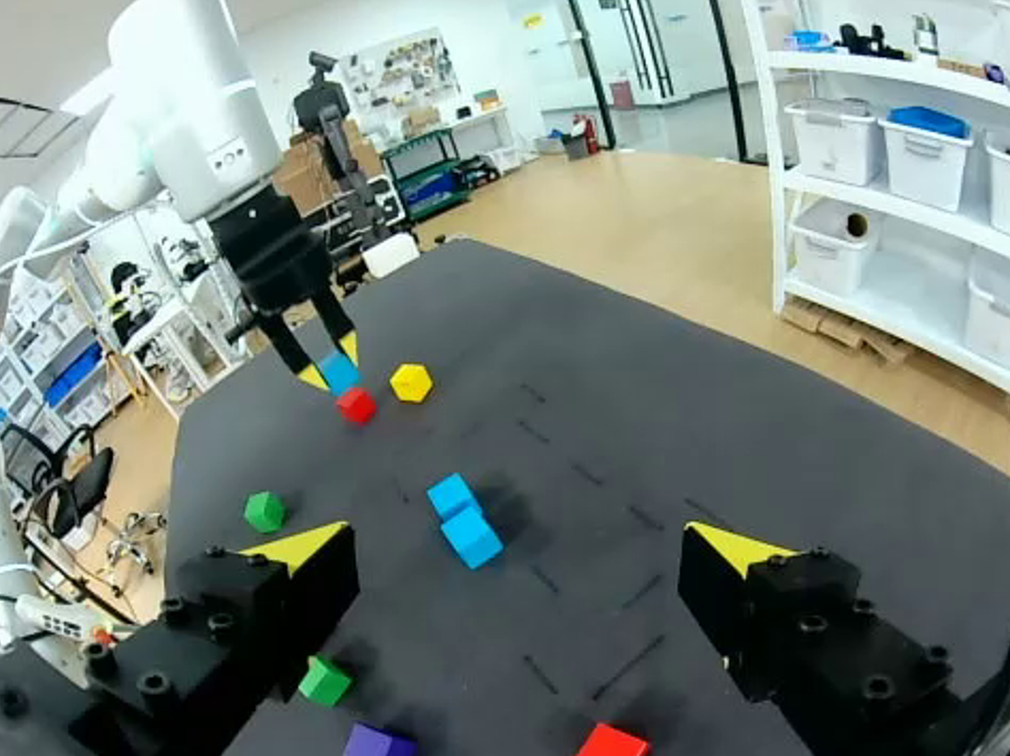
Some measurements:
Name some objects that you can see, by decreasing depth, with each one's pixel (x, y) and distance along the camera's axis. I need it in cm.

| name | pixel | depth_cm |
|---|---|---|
| white plastic bin | [836, 241] | 117.2 |
| white plastic bin | [836, 139] | 98.3 |
| red cube | [356, 405] | 49.0 |
| yellow cube | [410, 382] | 48.7 |
| green cube | [265, 512] | 38.1 |
| green cube | [322, 684] | 23.2 |

